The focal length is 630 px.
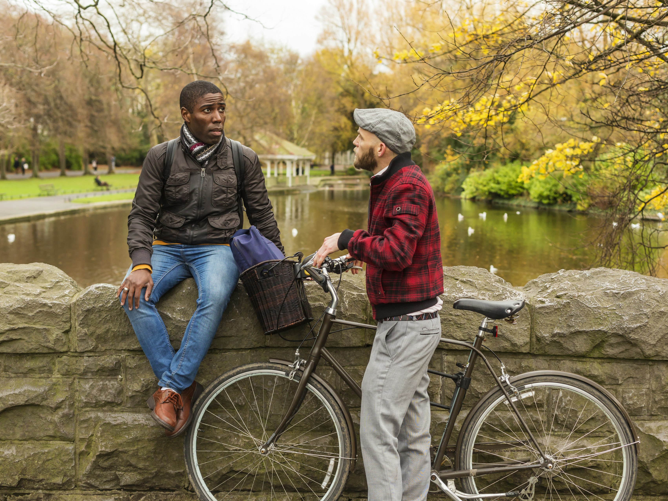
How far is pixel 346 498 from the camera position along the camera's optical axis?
3177 millimetres

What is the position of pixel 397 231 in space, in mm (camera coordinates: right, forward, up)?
(239, 2372, 73)

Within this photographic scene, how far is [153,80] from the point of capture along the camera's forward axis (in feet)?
179

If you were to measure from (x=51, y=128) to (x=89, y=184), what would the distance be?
7895 mm

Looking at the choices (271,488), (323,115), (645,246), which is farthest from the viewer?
(323,115)

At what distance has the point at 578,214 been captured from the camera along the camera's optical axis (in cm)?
2606

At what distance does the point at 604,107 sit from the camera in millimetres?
5317

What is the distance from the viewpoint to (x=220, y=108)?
10.7ft

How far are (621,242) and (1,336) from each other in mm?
7681

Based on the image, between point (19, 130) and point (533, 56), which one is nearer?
point (533, 56)

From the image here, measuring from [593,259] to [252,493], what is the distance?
7183 millimetres

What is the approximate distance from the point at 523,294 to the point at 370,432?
109cm

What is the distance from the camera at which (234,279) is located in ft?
9.88

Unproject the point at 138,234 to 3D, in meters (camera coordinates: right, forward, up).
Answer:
(-0.92, 2.98, 0.07)

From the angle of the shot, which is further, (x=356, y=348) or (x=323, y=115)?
(x=323, y=115)

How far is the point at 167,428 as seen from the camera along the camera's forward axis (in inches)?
111

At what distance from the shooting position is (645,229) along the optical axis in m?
8.18

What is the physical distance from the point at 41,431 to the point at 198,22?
247 inches

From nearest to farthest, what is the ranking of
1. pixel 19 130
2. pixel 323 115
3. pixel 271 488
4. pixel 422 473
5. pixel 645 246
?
pixel 422 473 → pixel 271 488 → pixel 645 246 → pixel 19 130 → pixel 323 115

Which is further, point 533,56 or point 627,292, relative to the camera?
point 533,56

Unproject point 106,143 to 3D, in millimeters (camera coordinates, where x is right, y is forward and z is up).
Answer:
(-20070, 55838, 9394)

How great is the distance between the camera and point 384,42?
3816cm

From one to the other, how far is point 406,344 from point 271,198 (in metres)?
34.2
